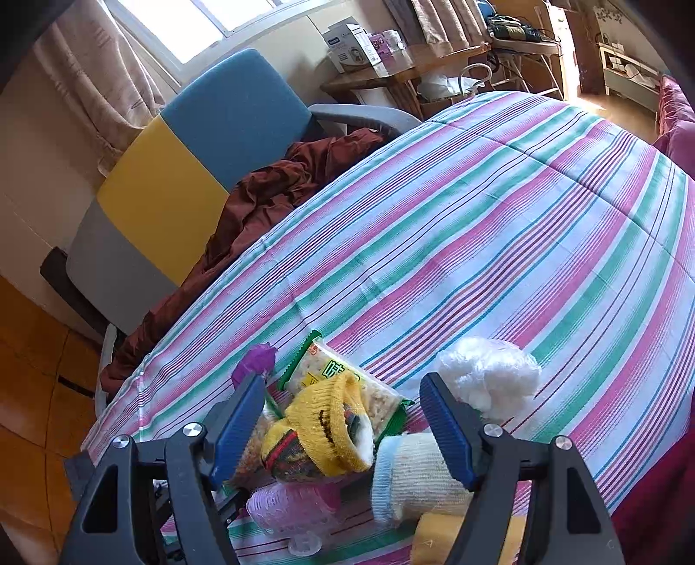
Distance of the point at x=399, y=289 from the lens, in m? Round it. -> Close to 0.23 m.
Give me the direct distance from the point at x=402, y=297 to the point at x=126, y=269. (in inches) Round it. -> Roughly 39 in in a straight line.
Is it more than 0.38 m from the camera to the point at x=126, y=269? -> Yes.
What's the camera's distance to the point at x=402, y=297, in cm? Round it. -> Maybe 22 cm.
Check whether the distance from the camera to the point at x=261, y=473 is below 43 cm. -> Yes.
